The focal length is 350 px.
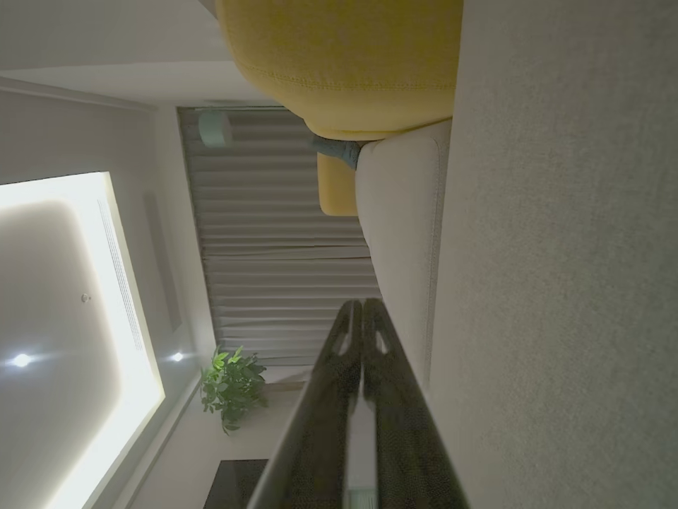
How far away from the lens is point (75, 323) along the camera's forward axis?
8.498 feet

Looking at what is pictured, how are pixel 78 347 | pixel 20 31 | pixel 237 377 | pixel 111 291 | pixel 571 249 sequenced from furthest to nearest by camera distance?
1. pixel 237 377
2. pixel 111 291
3. pixel 78 347
4. pixel 20 31
5. pixel 571 249

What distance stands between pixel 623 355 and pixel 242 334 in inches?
177.68

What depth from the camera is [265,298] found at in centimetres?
418.4

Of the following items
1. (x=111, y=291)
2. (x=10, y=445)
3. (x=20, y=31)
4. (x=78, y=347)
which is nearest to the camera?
(x=20, y=31)

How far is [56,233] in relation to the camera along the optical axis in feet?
7.984

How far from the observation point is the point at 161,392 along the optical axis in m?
3.569

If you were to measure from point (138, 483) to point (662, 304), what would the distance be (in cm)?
377.9

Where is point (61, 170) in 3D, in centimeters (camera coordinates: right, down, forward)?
(-189.1, -57.4, 249.1)

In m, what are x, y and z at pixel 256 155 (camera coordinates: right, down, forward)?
(-0.842, -1.000, 3.706)

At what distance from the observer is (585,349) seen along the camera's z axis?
156 mm

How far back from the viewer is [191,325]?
426.5 centimetres

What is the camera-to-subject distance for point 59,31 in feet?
5.506

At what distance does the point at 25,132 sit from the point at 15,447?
1.898m

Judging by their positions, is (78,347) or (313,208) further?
(313,208)

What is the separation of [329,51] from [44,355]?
2.819 metres

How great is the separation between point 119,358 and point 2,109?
6.591ft

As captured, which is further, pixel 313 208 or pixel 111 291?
pixel 313 208

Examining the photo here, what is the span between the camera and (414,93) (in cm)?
52.2

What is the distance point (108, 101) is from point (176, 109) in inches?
30.25

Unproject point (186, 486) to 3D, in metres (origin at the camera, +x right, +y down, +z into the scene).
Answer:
(-1.287, 1.956, 2.827)

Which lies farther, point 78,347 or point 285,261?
point 285,261

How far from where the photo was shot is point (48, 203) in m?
2.375
